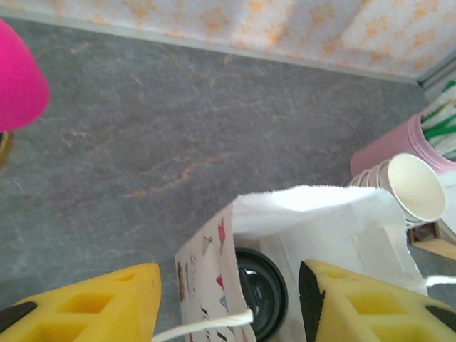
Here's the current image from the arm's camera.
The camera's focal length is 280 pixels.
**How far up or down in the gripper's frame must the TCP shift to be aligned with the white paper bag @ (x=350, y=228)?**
0.073 meters down.

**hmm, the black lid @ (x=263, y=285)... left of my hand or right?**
Right.

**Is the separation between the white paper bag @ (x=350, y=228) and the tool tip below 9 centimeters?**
No.

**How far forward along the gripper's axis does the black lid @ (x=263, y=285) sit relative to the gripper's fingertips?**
0.116 meters.

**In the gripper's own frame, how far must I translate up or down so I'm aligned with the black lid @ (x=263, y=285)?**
0.133 meters down.

